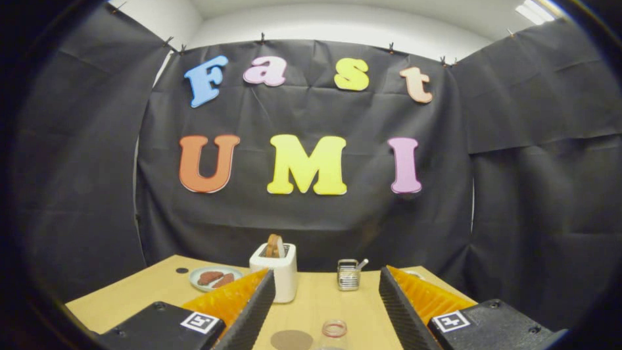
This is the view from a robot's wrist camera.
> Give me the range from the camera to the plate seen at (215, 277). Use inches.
24.5 inches
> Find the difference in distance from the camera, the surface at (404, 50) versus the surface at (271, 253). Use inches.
20.5 inches
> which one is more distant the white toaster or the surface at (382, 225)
the surface at (382, 225)
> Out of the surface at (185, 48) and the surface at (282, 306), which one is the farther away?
the surface at (185, 48)
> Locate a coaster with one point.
(291, 340)
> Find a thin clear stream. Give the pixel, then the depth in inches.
not in frame
